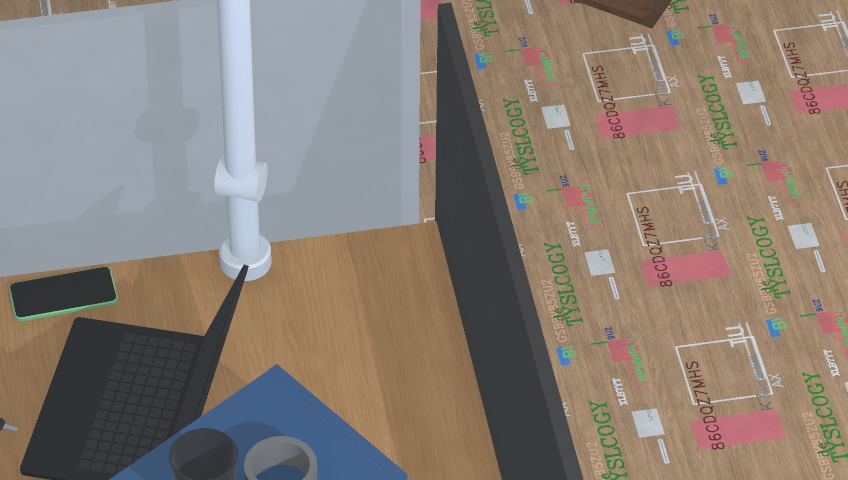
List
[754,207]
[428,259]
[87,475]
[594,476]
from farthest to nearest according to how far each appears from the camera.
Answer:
[754,207] > [594,476] > [428,259] > [87,475]

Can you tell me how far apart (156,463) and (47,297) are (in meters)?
0.66

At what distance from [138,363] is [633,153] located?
154.3 cm

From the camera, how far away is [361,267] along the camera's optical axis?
4.58 m

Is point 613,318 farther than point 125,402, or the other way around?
point 613,318

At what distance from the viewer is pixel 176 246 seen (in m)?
4.95

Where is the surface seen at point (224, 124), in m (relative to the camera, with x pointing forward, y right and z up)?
(4.347, -0.291, 0.169)

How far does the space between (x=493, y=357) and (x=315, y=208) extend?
808 mm

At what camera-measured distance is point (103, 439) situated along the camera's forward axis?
432.3cm

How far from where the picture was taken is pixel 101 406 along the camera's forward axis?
4366mm

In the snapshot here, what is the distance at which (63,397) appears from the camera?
437.8cm

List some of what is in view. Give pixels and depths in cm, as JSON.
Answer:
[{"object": "laptop", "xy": [123, 394], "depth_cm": 438.2}]

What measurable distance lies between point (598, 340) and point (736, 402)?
278mm

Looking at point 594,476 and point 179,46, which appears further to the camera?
point 594,476

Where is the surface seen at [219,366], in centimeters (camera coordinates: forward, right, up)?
(443.7, -30.5, -18.8)

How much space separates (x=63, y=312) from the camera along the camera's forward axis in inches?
177.25

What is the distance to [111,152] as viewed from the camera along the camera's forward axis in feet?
15.64

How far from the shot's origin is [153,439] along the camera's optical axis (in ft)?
14.19
